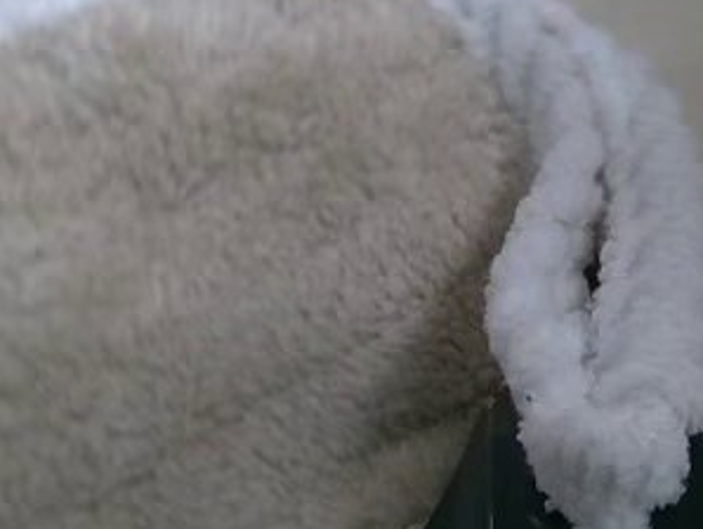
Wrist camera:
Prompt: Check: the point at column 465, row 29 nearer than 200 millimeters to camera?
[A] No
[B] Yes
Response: B

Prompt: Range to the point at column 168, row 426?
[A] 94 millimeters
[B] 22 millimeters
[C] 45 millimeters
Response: A

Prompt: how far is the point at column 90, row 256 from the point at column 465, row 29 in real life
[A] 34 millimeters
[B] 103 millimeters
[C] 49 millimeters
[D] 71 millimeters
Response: C

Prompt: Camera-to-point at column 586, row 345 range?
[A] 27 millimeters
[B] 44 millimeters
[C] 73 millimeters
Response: C

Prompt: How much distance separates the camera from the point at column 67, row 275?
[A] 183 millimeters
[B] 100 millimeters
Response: B

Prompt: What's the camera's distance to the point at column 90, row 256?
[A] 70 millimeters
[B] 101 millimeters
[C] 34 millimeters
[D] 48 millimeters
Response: B

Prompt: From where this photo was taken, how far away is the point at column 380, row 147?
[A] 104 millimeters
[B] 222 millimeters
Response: A

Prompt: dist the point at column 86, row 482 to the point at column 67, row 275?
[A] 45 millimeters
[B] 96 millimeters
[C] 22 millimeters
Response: C

